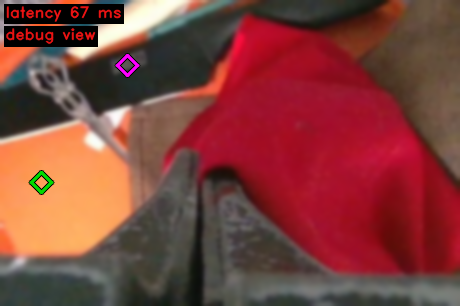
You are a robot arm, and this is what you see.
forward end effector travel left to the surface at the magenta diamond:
17 cm
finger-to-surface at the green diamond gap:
23 cm
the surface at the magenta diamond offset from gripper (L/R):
left 5 cm
